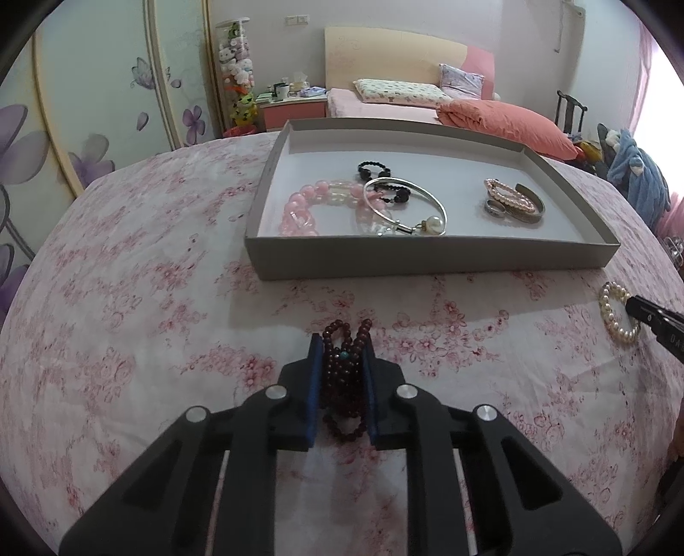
Ranking the pink floral bedspread at column 150, row 300 and point column 271, row 405 by depth, the farther comes out as the pink floral bedspread at column 150, row 300.
Ranking point column 396, row 66 and point column 394, row 351 by depth, the farther comes out as point column 396, row 66.
The grey tray at column 428, row 257 sits 14.3 cm from the camera.
Looking through the camera, point column 364, row 428 is about 10.3 cm away.
Comparing point column 358, row 77 and point column 487, row 294, the more distant object is point column 358, row 77.
